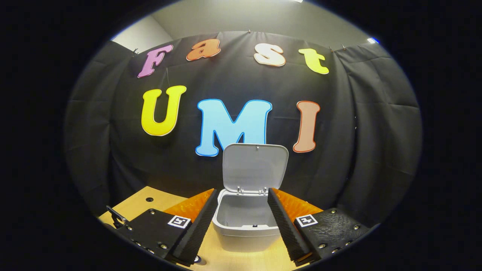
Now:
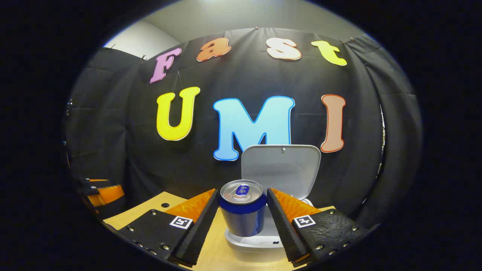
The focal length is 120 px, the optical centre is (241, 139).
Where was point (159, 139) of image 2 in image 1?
[143, 134]
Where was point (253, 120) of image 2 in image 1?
[233, 120]
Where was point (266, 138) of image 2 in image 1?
[244, 137]
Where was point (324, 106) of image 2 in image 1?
[298, 111]
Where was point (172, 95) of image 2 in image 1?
[159, 91]
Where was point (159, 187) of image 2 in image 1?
[141, 181]
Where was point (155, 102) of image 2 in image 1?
[141, 97]
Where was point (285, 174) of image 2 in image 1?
[259, 169]
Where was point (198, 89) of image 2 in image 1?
[184, 87]
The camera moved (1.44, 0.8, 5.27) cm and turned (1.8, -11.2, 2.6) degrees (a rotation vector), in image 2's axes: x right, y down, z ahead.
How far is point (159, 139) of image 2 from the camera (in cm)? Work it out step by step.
Same point in image 1: (143, 134)
Lens distortion: too large to triangulate
Estimated depth ≈ 56.5 cm
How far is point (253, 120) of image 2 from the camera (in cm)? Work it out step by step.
Same point in image 1: (233, 120)
Lens distortion: small
Without the rotation = (233, 120) rotated by (-1.8, 11.2, -2.6) degrees = (256, 124)
Parallax in y = 124 - 120 = 4 px, too small to triangulate
Estimated depth ≈ 47.2 cm
